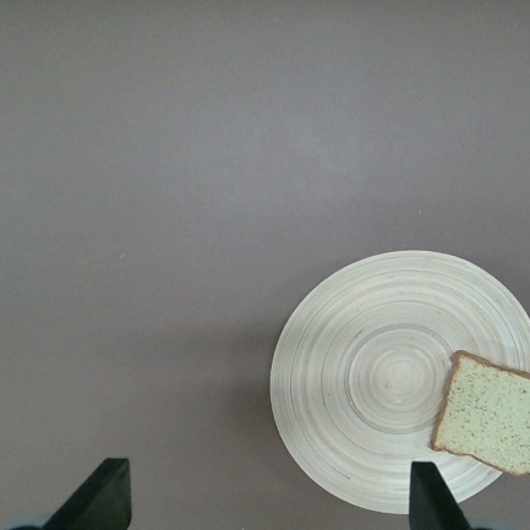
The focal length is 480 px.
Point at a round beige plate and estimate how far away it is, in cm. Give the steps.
Location: (362, 355)
Edge pixels: (348, 501), (453, 257)
Span in the image = sqrt((453 - 348)**2 + (501 - 257)**2) = 266 px
Physical span ~ 29.6 cm
Distance = focal length * physical span / span in the image = 480 * 29.6 / 266 = 53.4 cm
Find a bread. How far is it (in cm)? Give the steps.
Location: (509, 419)
Edge pixels: (495, 467), (525, 372)
Span in the image = sqrt((525 - 495)**2 + (467 - 372)**2) = 100 px
Physical span ~ 10.7 cm
Distance = focal length * physical span / span in the image = 480 * 10.7 / 100 = 51.4 cm
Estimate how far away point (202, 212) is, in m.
0.527
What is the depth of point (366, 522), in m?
0.572
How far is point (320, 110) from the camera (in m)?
0.512
